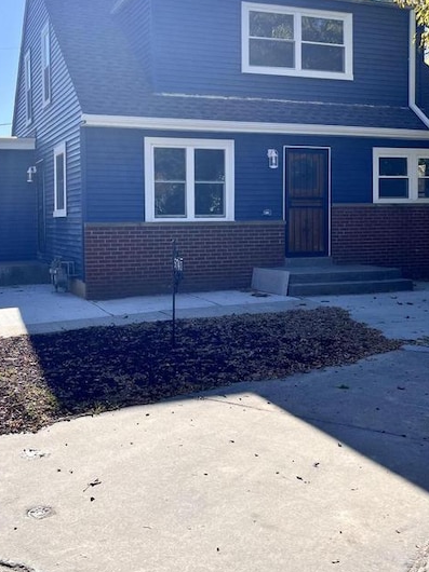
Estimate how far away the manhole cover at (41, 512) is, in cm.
345.5
